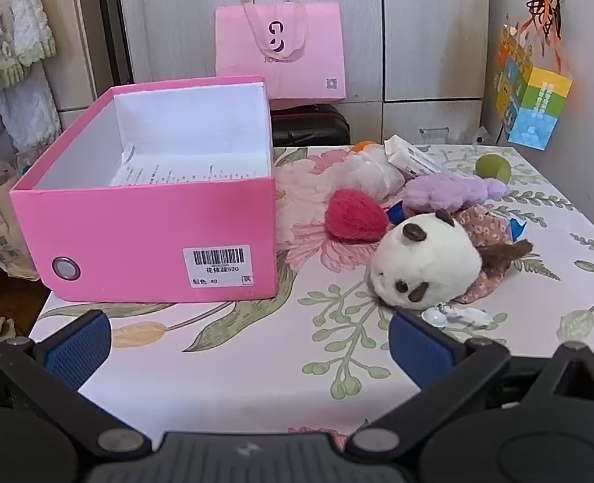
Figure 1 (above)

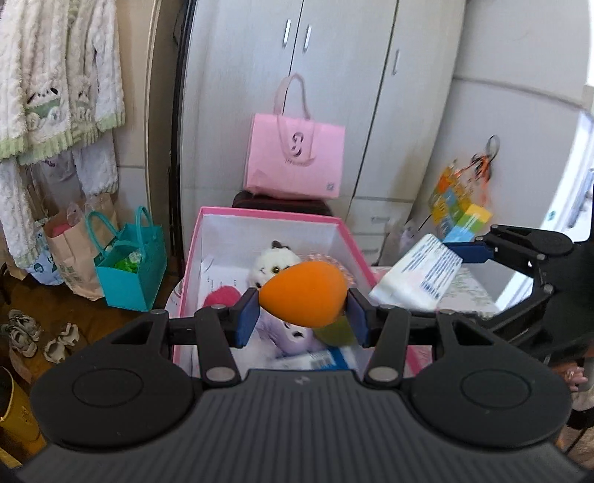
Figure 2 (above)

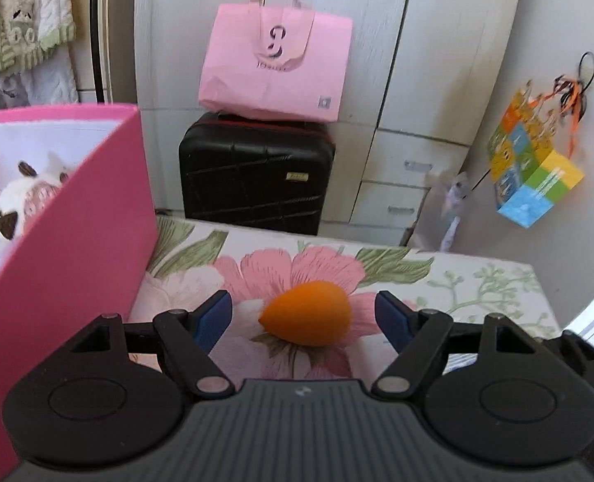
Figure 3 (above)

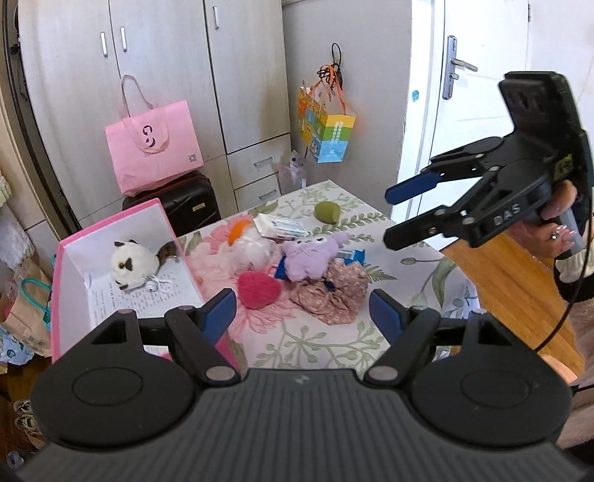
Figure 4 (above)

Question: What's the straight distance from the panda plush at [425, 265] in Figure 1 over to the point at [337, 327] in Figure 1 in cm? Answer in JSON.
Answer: {"estimate_cm": 8.0}

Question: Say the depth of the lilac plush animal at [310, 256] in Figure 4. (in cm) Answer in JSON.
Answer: {"estimate_cm": 36.6}

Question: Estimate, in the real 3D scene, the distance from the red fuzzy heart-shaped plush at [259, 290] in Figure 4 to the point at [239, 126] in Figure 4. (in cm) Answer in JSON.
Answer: {"estimate_cm": 93.9}

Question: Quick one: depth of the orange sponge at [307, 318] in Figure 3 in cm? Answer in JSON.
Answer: {"estimate_cm": 17.1}

